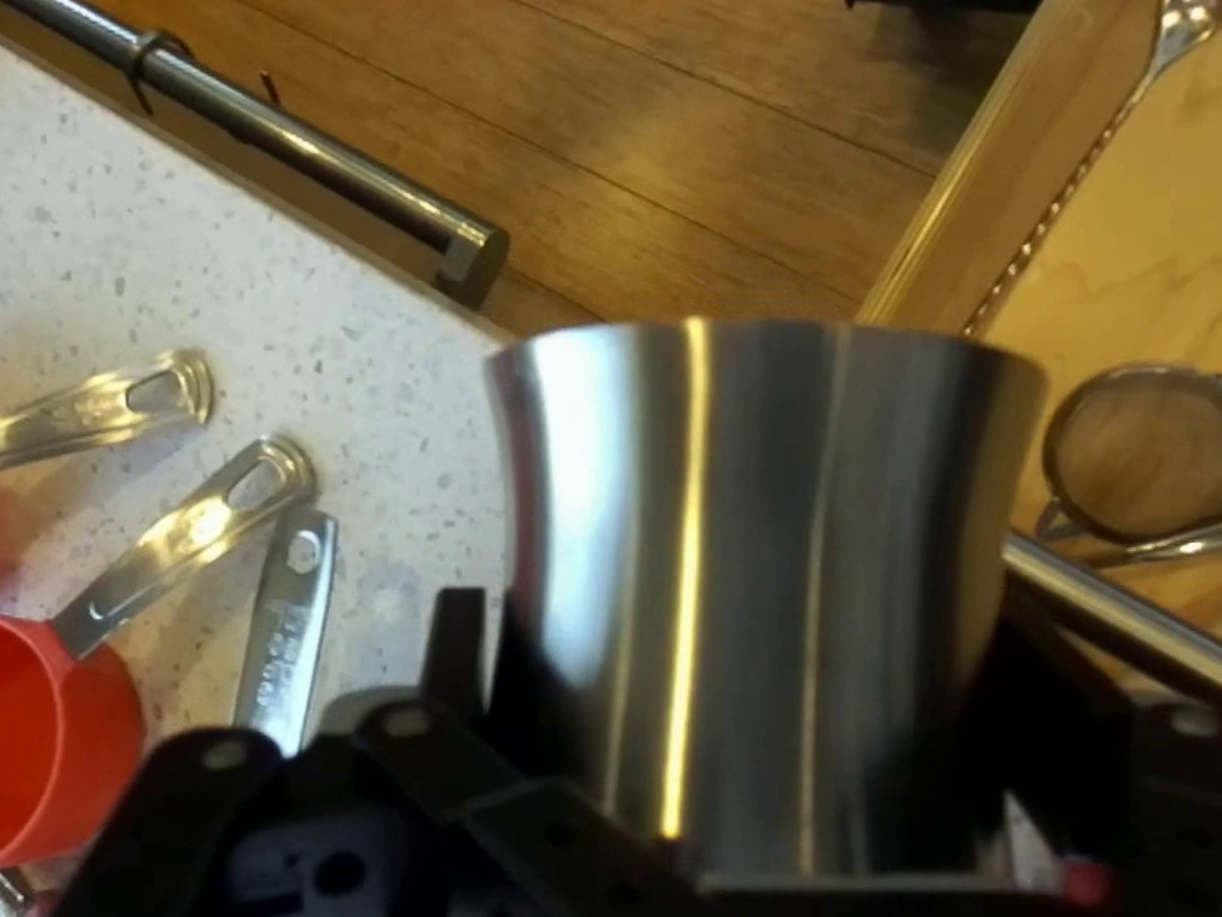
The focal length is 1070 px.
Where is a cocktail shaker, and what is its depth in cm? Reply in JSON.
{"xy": [752, 585], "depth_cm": 11.7}
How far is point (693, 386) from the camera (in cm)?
11.7
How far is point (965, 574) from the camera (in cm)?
12.4
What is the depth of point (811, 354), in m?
0.11
